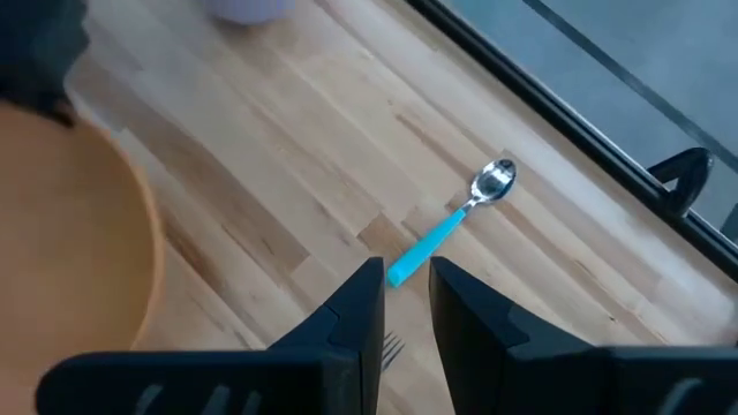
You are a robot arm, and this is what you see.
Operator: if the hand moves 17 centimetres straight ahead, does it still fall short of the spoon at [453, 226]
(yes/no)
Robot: yes
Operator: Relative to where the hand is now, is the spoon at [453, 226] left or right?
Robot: Should be right.
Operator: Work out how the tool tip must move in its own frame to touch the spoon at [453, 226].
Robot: It's 7.3 centimetres right, 10.3 centimetres down and 27.3 centimetres forward in the gripper's frame.
